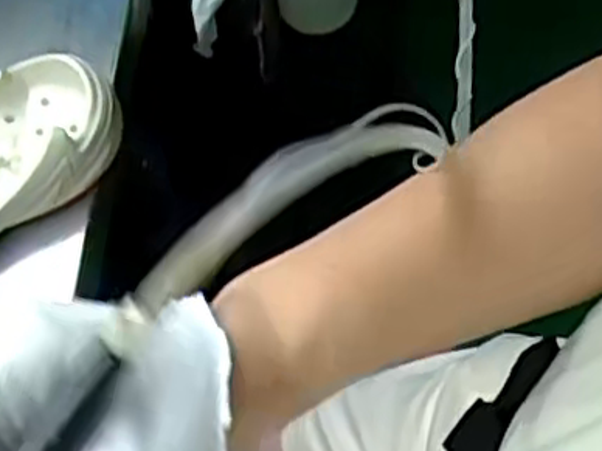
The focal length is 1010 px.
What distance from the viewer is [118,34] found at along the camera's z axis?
0.66m

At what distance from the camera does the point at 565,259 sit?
337 millimetres

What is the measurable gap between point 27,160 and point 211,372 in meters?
0.36

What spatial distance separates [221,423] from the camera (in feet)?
0.86

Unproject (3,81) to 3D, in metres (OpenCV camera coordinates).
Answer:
(-0.176, -0.085, 0.598)

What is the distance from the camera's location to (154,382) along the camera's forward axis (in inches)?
10.23

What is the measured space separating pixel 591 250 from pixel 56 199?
342 millimetres

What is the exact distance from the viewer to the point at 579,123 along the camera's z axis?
1.081 feet

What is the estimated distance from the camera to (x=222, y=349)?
273mm

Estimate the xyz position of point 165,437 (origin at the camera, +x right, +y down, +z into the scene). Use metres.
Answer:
(-0.035, 0.055, 0.256)

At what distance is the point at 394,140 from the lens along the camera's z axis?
296 millimetres

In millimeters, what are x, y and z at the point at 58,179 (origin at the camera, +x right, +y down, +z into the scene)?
(-139, -27, 576)

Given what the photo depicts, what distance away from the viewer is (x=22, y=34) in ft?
2.17

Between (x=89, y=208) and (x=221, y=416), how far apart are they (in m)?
0.39

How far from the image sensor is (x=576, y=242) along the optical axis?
0.33 metres
